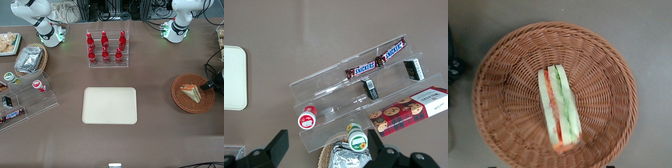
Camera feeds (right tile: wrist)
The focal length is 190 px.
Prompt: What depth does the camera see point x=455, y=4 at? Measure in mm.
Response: I'd estimate 365mm.

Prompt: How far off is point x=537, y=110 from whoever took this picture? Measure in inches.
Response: It's roughly 14.6in from the lens.

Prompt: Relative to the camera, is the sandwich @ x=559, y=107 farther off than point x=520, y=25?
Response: nope

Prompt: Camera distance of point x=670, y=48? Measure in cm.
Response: Roughly 34.4cm.

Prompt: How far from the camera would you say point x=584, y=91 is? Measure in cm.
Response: Its depth is about 36.4cm.

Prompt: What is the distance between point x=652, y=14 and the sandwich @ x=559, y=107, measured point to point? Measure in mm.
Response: Around 239mm, point to point.

